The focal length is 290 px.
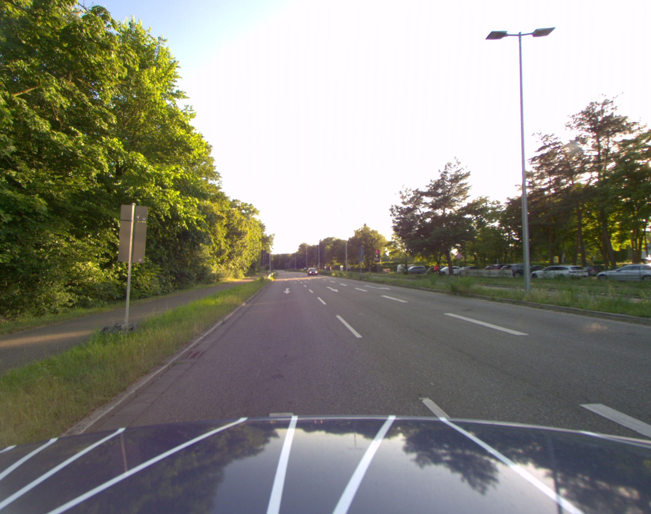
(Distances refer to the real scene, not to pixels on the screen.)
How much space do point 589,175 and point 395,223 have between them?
21.7 meters

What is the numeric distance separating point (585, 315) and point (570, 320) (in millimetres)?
313

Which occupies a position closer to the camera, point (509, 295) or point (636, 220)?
point (509, 295)

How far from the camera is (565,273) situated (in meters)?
29.9

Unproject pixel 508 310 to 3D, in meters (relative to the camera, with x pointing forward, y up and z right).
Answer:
(10.49, -1.85, 6.12)

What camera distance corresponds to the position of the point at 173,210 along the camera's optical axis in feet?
42.4

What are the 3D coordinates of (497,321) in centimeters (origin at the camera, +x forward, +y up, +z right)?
(867, -185, 478)

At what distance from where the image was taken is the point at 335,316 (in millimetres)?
9662

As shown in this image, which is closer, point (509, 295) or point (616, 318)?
point (616, 318)

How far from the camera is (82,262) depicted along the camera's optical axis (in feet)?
32.0

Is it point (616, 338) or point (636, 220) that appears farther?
point (636, 220)

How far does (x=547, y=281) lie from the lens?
87.6ft

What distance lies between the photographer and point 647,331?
7173mm

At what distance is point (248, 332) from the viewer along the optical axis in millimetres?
7650

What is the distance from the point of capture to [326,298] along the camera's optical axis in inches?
604

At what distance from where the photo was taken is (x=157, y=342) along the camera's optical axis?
205 inches

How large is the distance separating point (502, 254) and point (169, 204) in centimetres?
7226

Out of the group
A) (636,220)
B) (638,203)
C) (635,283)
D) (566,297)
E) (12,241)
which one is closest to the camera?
(12,241)

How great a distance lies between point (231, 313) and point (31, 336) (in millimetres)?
5352

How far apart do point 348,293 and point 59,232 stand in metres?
13.8

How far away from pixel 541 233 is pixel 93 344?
53.7 m

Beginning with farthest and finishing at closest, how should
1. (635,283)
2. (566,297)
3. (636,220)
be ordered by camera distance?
(636,220) → (635,283) → (566,297)

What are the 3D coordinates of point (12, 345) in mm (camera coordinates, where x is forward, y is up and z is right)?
(5405, -1898, -6764)
